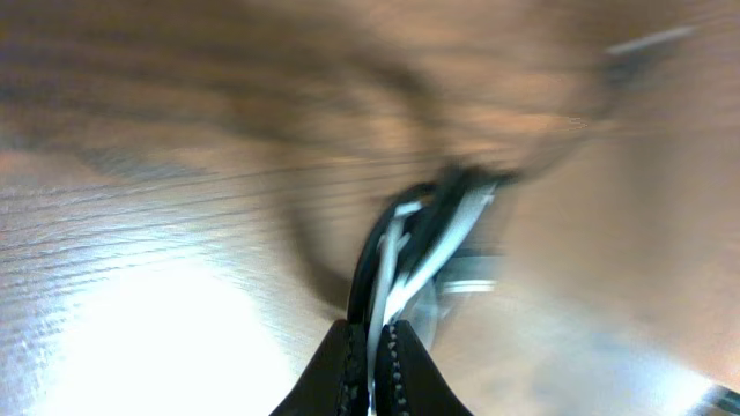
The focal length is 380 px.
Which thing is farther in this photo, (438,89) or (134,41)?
(438,89)

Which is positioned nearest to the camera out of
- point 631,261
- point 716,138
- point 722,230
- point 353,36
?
point 353,36

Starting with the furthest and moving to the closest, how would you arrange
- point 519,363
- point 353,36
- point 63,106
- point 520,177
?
point 519,363, point 520,177, point 353,36, point 63,106

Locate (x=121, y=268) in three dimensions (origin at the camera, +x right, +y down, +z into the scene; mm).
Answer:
(-97, 23, 144)

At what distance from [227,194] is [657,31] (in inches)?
14.92

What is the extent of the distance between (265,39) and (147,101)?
52mm

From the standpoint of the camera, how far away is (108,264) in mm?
141

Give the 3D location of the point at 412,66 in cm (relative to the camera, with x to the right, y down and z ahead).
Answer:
(2.1, -7.4, 19.6)

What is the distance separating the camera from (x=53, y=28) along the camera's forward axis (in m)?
0.12

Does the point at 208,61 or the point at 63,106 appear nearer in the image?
the point at 63,106

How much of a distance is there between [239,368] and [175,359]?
0.098 ft

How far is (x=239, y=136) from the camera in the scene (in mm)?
157

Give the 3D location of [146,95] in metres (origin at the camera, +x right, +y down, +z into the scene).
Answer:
(-0.083, -0.042, 0.137)

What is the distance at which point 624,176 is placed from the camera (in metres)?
0.34

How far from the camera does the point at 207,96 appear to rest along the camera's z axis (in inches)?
5.83

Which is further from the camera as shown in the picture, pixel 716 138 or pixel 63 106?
pixel 716 138

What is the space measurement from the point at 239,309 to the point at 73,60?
0.11m

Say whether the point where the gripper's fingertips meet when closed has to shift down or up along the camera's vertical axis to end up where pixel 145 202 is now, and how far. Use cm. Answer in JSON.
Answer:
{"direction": "up", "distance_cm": 3.6}

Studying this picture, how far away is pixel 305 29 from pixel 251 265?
0.352 ft

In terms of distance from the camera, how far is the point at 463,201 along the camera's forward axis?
0.23 meters

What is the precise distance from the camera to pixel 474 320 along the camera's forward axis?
10.45 inches

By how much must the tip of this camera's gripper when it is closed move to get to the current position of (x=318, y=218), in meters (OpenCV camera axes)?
(-0.026, -0.029, 0.089)

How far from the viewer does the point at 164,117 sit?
14.2 cm

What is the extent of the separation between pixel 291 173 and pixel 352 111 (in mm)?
42

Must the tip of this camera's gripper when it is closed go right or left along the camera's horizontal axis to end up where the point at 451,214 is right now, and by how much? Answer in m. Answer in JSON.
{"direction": "right", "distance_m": 0.049}

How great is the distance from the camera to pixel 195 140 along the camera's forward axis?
14.9 cm

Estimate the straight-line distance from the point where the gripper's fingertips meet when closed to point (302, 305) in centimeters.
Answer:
10.1
